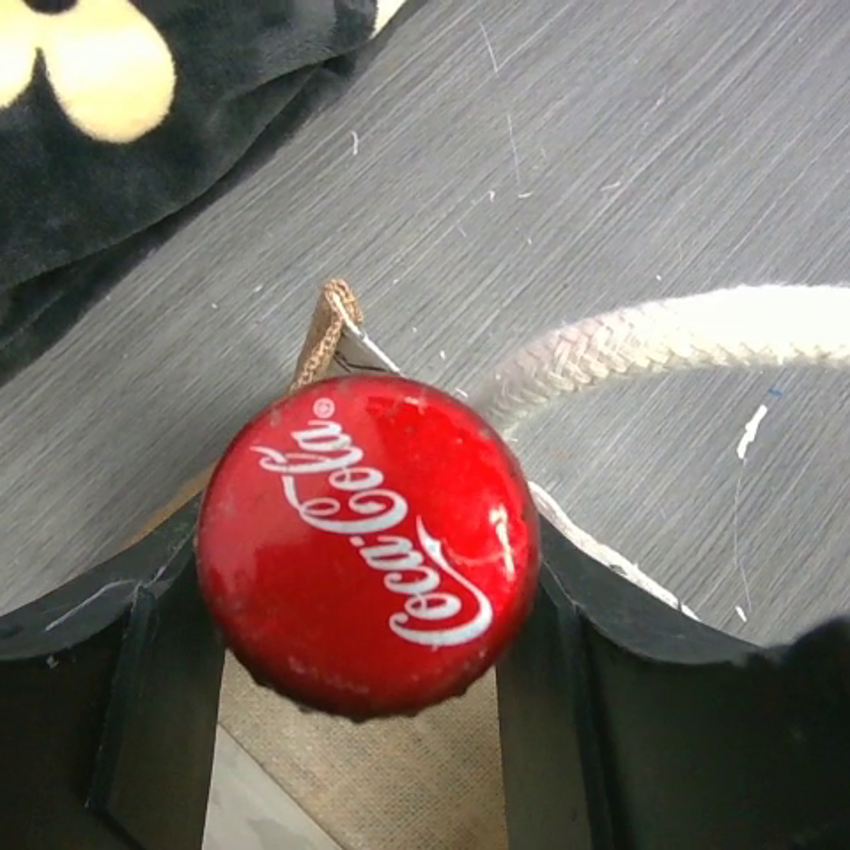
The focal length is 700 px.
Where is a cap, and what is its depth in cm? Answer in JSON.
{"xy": [369, 540], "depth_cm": 8.9}
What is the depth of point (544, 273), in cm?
34.6
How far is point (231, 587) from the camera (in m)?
0.092
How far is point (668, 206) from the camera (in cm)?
36.5
